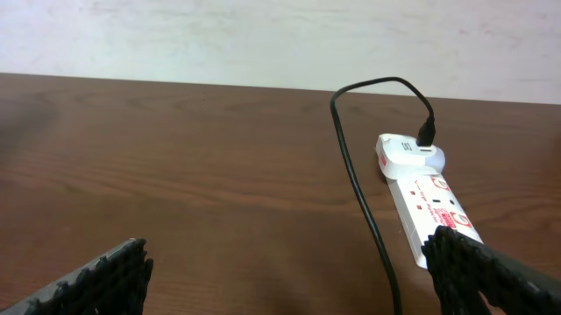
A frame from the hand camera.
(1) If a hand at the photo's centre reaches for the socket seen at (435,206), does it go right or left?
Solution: right
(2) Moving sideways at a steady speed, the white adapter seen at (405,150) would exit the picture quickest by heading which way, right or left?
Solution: right
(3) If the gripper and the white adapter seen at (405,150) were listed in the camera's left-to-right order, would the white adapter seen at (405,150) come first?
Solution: no
